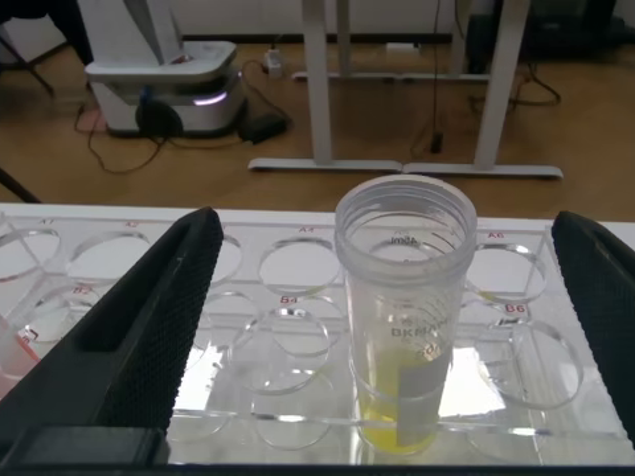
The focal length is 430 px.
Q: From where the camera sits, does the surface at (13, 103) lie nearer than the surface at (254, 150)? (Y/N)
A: N.
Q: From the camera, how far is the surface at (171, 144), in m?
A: Around 1.90 m.
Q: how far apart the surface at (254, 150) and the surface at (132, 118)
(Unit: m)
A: Around 0.56 m.
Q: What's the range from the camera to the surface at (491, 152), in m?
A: Around 1.49 m.
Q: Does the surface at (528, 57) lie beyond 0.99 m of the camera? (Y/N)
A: Y.
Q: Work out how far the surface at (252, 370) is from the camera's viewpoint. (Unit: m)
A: Around 0.20 m.
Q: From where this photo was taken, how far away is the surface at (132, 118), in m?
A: Around 1.93 m.
